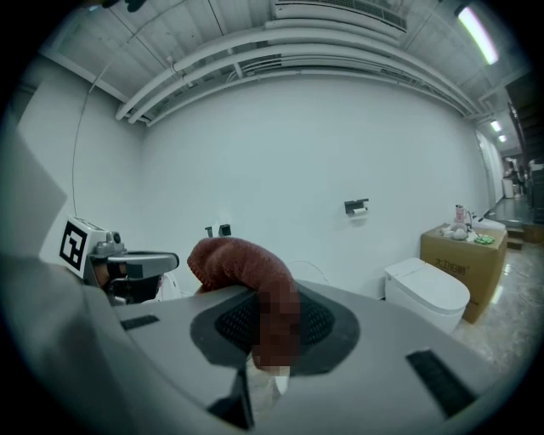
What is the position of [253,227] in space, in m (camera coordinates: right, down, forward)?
(-0.180, 0.091, 1.021)

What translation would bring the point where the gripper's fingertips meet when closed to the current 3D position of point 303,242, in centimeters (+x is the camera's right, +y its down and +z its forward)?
(22.9, 15.9, 88.9)

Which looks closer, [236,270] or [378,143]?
[236,270]

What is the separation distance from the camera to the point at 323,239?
3.227 feet

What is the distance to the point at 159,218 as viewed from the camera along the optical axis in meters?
1.097

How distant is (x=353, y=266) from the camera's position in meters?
0.970

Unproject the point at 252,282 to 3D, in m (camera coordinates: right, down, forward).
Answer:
(-0.017, 0.048, 0.085)

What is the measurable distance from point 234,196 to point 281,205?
1.313 ft

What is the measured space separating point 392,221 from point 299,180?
0.934 m

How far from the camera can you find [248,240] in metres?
1.028

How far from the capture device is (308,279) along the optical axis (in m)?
0.676

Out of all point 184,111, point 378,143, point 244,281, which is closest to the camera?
point 244,281

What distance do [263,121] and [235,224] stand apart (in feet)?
3.123

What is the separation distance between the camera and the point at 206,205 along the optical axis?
1047 mm

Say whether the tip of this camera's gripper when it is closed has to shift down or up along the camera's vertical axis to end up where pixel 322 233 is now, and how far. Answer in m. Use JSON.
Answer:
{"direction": "down", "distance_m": 0.084}

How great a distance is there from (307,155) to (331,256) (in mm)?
854

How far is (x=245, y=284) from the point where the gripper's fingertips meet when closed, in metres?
0.024

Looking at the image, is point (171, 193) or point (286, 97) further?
point (171, 193)

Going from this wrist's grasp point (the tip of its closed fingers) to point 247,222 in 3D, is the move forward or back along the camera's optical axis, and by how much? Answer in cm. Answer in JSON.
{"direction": "forward", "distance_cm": 91.7}

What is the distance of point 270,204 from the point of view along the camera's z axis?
1.004 m

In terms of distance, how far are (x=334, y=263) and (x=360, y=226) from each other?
1.261 ft

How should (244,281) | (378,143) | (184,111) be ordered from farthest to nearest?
(184,111), (378,143), (244,281)

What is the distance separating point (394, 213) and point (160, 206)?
2336 mm

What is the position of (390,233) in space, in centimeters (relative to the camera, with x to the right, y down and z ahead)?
(104.6, 15.7, 93.3)

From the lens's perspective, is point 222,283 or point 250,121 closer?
point 222,283

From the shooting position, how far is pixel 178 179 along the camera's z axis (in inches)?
41.93

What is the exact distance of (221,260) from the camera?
0.096 meters
